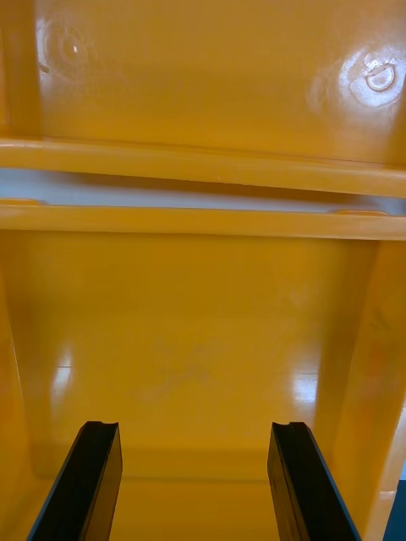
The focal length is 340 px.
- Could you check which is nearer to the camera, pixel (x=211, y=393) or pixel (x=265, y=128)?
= pixel (x=265, y=128)
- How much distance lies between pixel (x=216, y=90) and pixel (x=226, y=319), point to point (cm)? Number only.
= 17.5
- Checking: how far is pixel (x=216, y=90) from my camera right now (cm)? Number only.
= 22.7
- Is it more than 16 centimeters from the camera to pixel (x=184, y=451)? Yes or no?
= yes
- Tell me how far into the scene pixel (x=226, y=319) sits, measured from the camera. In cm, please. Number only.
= 28.4
